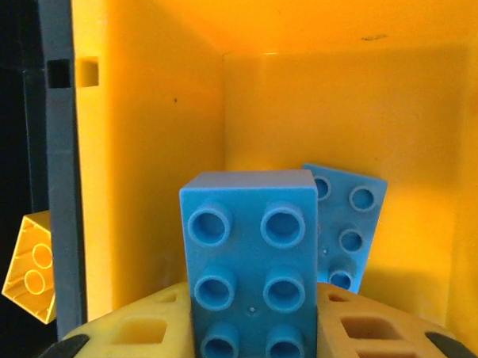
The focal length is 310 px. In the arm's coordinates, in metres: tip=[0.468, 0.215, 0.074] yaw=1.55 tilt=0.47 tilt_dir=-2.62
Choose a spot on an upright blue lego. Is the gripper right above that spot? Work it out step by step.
Upright blue lego: pixel (250, 270)
Going straight down, the gripper lands at: (254, 301)
Gap right in the picture ≈ 0.004 m
Gap up in the picture ≈ 0.017 m
Picture right, in the arm's axes = (cos(yaw), sin(yaw)) = (cos(1.55), sin(1.55)) = (0.021, 1.000)
Picture up, in the arm's axes = (-sin(yaw), cos(yaw)) = (-1.000, 0.021)
Move = gap right * picture right + gap up * picture up = 0.004 * (0.021, 1.000) + 0.017 * (-1.000, 0.021) = (-0.017, 0.004) m
New position = tip + move = (0.468, 0.215) + (-0.017, 0.004) = (0.451, 0.219) m
Length of the move = sqrt((-0.017)^2 + 0.004^2) = 0.017 m
Lined up (within 0.02 m)? 0.017 < 0.02, so yes
